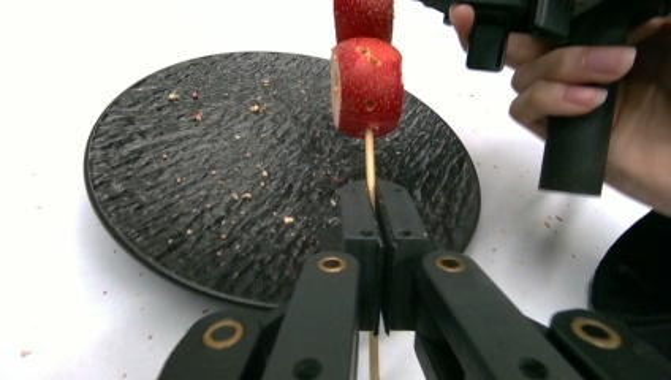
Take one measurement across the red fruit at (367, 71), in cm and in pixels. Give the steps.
Physical size ≈ 2.6 cm
Edge pixels: (367, 38), (367, 129)
Size in the image = 129 - 38 = 91 px
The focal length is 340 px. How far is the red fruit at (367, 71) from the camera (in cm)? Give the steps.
Depth = focal length × physical size / size in the image = 340 × 2.6 / 91 = 9.7 cm
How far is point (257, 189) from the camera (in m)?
0.179
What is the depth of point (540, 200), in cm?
23.5
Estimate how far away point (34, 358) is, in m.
0.118
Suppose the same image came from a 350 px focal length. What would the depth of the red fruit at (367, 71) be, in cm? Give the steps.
Depth = focal length × physical size / size in the image = 350 × 2.6 / 91 = 10.0 cm
